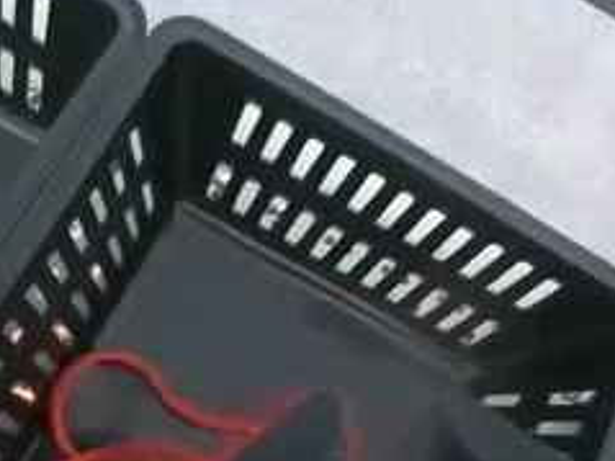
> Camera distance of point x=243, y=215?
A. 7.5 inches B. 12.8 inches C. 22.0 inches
A
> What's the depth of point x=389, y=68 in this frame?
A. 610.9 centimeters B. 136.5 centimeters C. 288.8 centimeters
B
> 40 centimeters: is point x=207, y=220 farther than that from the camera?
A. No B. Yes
A
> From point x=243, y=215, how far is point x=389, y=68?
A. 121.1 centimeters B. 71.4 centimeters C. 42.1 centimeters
A
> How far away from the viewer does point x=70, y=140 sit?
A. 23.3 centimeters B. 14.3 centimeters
B
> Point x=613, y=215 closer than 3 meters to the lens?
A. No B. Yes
B
